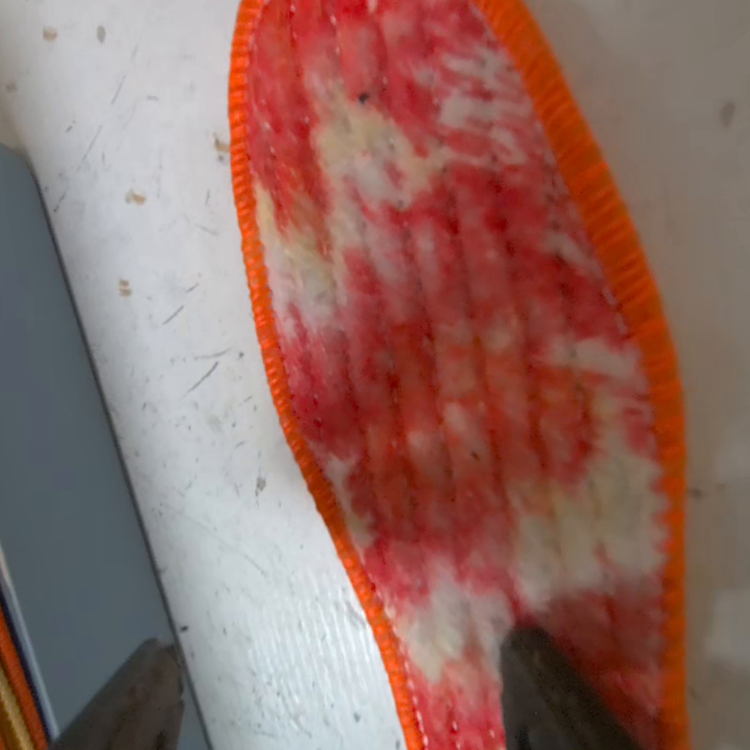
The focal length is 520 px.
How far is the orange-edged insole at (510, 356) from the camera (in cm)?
9.7
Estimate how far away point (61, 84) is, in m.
0.144
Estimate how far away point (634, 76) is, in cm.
7.7
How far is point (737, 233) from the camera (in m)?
0.074
